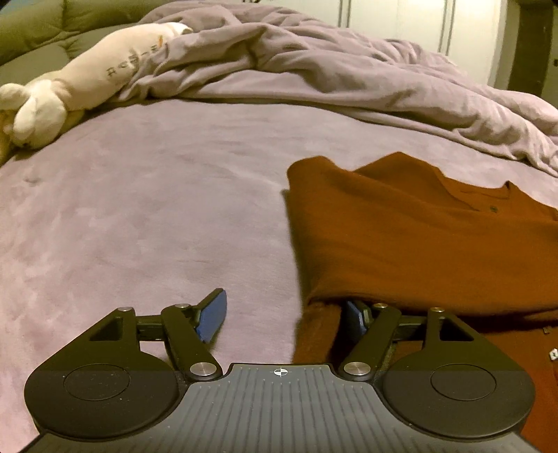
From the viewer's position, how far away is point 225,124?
1.300 feet

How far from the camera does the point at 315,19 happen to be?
695 mm

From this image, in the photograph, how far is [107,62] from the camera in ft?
1.367

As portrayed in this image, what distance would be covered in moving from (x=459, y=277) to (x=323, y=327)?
0.340 feet

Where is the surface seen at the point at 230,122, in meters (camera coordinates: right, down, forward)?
(-0.082, -0.179, 0.403)

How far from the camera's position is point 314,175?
0.715ft

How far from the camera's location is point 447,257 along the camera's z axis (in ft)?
0.531

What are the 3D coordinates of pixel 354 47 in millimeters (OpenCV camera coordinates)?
(214, -521, 586)

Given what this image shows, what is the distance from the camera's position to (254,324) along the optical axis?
0.511 ft

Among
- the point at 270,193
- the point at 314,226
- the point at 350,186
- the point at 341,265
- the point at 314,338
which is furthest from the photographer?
the point at 270,193

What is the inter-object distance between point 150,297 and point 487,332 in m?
0.235

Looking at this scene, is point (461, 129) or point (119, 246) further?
point (461, 129)

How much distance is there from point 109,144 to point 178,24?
0.514 metres

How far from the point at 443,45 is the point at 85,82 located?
2.240 meters

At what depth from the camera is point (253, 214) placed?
0.235 m

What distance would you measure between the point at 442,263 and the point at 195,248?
0.188 meters

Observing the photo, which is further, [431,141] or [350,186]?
[431,141]

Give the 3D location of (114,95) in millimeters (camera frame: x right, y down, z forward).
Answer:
(-423, -346, 503)

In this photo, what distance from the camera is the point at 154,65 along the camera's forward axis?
0.494 meters

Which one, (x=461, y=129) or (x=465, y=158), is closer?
(x=465, y=158)

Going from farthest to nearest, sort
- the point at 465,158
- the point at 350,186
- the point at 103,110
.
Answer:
the point at 103,110
the point at 465,158
the point at 350,186

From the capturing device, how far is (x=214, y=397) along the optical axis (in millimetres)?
50

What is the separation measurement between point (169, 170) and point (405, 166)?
0.911ft
